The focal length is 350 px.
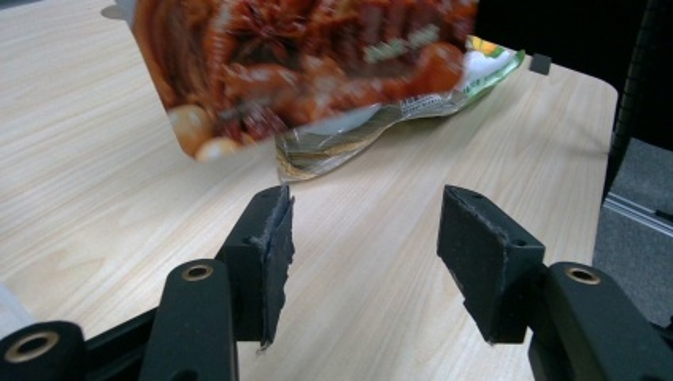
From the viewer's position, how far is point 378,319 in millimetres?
181

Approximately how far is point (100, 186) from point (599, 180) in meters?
0.366

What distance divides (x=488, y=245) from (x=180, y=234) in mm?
181

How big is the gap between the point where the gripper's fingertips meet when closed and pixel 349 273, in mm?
94

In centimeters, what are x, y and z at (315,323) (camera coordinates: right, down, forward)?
(-1.1, 6.8, 17.7)

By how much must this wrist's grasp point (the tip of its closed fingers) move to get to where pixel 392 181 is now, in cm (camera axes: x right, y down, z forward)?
(3.1, -1.4, 13.7)

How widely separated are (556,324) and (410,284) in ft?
0.453

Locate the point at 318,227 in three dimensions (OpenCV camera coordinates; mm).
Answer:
(-12, 23, 217)

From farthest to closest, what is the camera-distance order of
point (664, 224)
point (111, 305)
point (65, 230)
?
point (664, 224) > point (65, 230) > point (111, 305)

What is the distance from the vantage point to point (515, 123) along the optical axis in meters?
0.314

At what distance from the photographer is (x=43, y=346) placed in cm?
5.1

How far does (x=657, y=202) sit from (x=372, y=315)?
149.6 cm

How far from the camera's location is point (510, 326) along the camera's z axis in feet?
0.251

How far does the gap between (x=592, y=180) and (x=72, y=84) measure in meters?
0.440

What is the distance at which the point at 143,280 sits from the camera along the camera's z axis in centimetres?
18.4

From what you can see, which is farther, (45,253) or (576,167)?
(576,167)

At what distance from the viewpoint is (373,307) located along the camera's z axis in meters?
0.186

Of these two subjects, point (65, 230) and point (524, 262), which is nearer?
point (524, 262)

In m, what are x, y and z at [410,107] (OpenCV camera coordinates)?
(0.054, -0.062, 0.255)

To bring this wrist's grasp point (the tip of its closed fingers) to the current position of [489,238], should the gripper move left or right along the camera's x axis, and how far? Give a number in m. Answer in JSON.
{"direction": "right", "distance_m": 0.025}

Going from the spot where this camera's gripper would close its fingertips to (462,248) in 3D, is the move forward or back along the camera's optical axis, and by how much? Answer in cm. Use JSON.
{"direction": "back", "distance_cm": 2.3}

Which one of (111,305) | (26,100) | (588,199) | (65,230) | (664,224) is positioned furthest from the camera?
(664,224)

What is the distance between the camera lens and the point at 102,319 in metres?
0.169

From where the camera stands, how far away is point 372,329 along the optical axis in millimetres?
177

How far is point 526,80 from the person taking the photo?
37.1 cm

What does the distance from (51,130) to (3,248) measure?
10.5 centimetres
